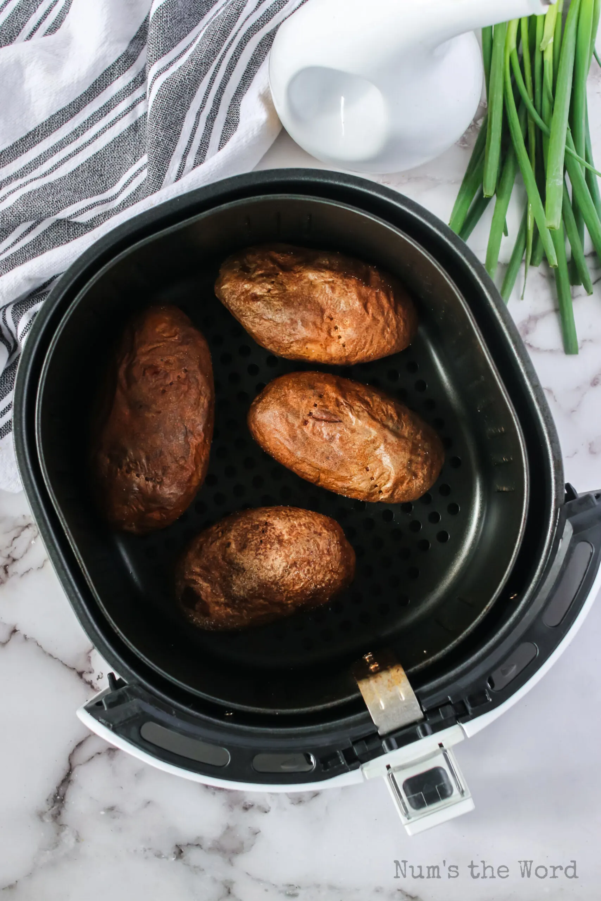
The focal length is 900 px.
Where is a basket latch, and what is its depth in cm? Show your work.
Position in the image: (418, 760)
Opposite edges: (369, 653), (442, 821)
Span in pixels = sqrt((442 - 369)^2 + (821 - 653)^2) = 183 px
Actual span ≈ 7.5 cm
Depth = focal length * actual span / span in pixels = 900 * 7.5 / 183 = 36.9 cm
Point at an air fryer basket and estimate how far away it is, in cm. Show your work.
Position in the image: (390, 541)
Opposite edges: (134, 245), (433, 660)
Span in pixels = sqrt((433 - 134)^2 + (660 - 245)^2) = 511 px
Actual span ≈ 25.4 cm
Depth = focal length * actual span / span in pixels = 900 * 25.4 / 511 = 44.7 cm
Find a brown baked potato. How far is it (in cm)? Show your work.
Position in the image: (153, 422)
Opposite edges: (137, 533), (171, 306)
Span in pixels = sqrt((171 - 137)^2 + (533 - 306)^2) = 230 px
Actual span ≈ 10.7 cm
Depth = focal length * actual span / span in pixels = 900 * 10.7 / 230 = 41.9 cm
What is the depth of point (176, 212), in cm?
39.0
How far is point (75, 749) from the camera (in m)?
0.474
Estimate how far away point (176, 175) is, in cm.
45.3
